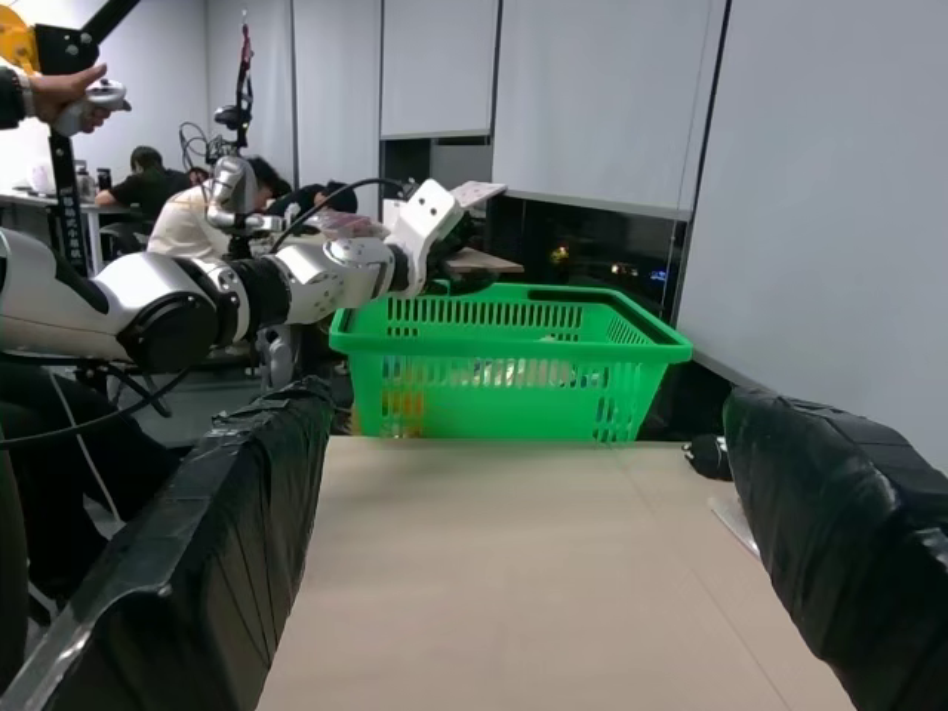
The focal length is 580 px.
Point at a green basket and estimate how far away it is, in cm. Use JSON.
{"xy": [551, 374], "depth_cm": 64.2}
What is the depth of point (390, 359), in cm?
62.9
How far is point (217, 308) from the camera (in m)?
0.383
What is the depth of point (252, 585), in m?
0.067
